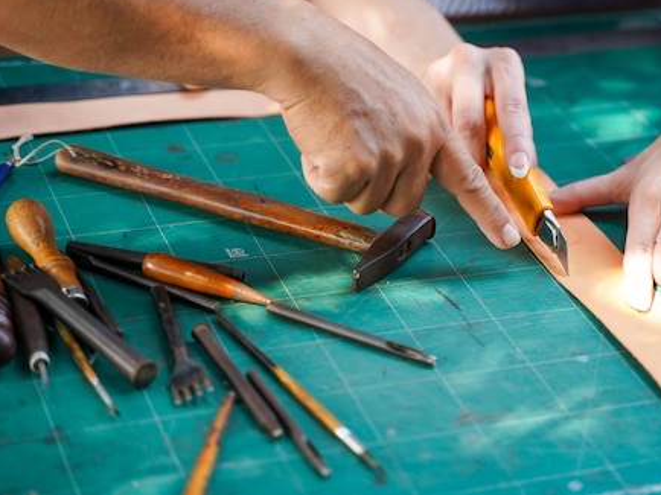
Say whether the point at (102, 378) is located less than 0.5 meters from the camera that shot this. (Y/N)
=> N
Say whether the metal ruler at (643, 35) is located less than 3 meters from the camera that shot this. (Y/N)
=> Y
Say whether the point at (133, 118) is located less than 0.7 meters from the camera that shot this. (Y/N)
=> N
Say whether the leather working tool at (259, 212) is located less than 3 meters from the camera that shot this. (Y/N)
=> Y
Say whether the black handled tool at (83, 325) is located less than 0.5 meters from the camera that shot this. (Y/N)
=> N
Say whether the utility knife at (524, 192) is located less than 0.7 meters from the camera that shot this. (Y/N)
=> N
